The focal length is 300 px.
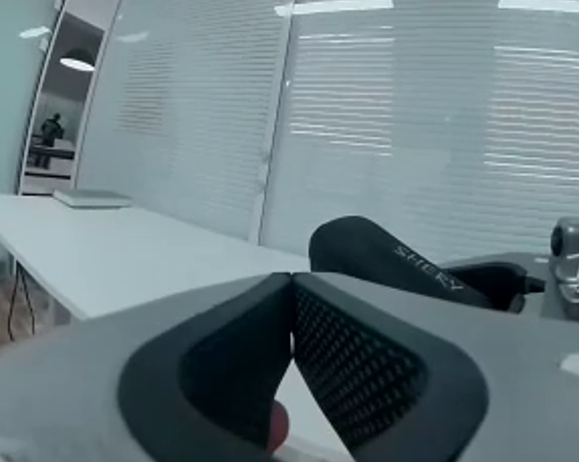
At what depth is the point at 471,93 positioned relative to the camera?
721mm

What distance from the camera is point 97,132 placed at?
4.426ft

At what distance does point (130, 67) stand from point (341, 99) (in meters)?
1.088

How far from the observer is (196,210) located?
1118 millimetres

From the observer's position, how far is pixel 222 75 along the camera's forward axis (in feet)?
3.355

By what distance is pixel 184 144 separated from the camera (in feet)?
3.671

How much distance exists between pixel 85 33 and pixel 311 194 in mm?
2601

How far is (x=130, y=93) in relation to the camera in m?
1.235

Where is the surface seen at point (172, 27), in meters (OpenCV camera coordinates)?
(-0.550, -0.888, 1.109)

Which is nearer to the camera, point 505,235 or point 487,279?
point 487,279

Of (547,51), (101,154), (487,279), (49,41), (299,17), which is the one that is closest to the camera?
(487,279)

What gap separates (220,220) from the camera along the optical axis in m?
1.077

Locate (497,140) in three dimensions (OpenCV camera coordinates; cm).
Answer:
(57.5, -21.4, 71.6)

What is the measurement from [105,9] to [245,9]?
1813mm

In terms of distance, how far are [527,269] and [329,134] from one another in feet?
2.568

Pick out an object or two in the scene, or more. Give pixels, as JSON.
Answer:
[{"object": "glasses case", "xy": [396, 259]}]

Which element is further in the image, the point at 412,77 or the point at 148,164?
the point at 148,164

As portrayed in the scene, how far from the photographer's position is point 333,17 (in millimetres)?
832
